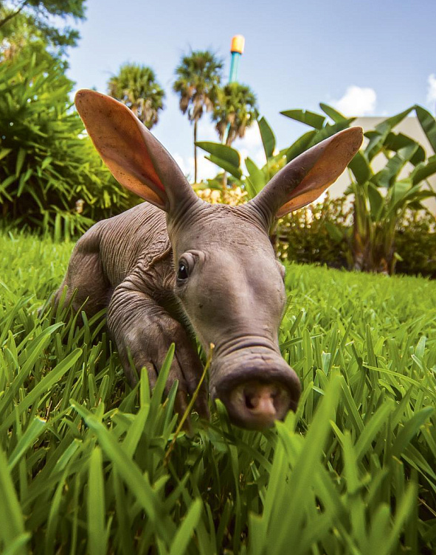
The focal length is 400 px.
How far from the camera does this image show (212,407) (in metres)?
1.02

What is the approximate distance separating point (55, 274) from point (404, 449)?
2.36m

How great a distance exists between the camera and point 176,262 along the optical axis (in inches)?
45.6

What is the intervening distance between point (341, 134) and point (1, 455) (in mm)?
1222

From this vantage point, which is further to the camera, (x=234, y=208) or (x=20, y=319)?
(x=20, y=319)

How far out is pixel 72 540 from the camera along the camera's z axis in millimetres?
520

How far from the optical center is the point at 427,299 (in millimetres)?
3427

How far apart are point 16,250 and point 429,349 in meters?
3.05

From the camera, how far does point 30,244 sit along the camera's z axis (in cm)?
387

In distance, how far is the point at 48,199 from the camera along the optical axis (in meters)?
5.62

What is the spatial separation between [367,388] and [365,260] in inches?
254

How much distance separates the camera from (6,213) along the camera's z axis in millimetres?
5353

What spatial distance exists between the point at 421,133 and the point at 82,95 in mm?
16475

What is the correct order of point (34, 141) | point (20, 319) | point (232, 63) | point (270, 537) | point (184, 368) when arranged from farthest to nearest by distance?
point (232, 63) → point (34, 141) → point (20, 319) → point (184, 368) → point (270, 537)

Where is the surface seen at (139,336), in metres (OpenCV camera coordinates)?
(-0.21, 0.16, 1.06)

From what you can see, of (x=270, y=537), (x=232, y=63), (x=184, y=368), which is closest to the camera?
(x=270, y=537)

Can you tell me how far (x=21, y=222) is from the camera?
5.49 metres

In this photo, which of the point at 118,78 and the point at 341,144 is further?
the point at 118,78

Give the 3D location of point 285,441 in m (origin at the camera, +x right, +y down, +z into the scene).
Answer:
(0.10, 0.24, 0.59)

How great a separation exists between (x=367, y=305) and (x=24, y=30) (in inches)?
818

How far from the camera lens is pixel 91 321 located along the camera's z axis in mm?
1414

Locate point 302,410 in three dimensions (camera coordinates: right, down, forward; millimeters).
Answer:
(201, 319, 962)

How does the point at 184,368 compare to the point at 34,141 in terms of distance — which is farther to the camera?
the point at 34,141
